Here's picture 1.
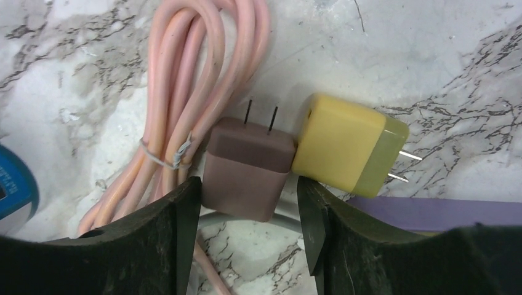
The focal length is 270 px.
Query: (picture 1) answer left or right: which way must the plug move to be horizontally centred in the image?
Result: left
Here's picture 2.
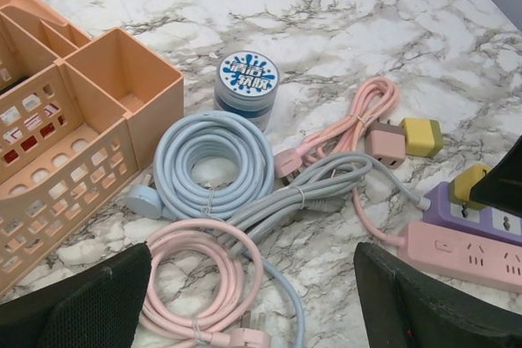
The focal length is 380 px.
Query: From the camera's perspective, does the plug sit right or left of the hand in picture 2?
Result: right
